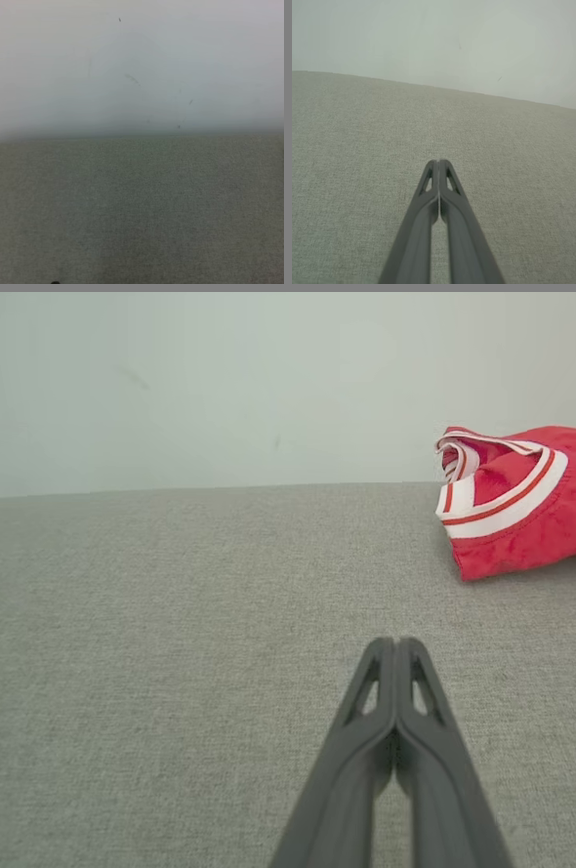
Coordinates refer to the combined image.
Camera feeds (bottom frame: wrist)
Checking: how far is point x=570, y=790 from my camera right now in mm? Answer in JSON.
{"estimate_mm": 161}

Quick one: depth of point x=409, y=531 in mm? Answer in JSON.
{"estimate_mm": 337}

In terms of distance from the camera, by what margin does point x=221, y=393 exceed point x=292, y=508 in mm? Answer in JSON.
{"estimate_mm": 207}

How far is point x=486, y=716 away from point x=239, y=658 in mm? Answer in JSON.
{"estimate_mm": 126}

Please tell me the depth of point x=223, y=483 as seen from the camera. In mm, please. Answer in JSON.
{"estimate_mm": 673}

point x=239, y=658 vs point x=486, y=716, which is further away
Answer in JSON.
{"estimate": "point x=239, y=658"}

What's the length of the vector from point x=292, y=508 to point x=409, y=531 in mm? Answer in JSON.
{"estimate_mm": 109}

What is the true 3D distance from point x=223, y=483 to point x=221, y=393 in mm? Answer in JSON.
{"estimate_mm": 116}

